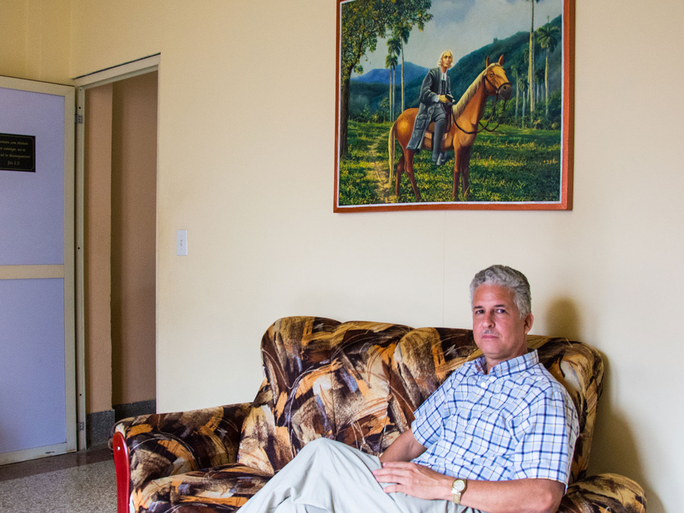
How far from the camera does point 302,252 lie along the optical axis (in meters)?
2.99

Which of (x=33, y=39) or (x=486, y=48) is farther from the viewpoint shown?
(x=33, y=39)

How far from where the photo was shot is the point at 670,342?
2.07m

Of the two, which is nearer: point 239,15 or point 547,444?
point 547,444

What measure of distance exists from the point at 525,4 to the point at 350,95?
0.75m

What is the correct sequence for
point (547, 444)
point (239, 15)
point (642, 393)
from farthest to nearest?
point (239, 15) → point (642, 393) → point (547, 444)

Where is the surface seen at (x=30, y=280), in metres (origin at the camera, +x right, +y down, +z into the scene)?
(-1.78, 0.14, 3.94)

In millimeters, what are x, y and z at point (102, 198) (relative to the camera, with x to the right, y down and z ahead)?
(-1496, -364, 4333)

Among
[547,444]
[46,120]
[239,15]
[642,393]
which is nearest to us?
[547,444]

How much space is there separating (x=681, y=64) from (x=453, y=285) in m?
0.98

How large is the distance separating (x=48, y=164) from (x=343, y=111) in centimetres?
208

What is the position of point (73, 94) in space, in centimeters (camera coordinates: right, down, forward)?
(-159, -96, 412)

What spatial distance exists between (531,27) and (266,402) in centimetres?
159

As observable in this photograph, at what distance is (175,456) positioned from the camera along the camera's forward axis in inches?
91.8

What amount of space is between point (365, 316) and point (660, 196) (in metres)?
1.15

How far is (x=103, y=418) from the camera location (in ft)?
14.2

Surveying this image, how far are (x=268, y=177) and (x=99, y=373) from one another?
2010mm

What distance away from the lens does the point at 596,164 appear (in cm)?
221

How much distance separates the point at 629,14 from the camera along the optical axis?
215 centimetres

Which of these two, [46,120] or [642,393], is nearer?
[642,393]

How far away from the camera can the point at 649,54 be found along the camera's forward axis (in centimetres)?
212

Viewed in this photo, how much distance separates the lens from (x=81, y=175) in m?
4.16

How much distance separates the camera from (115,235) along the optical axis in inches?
183
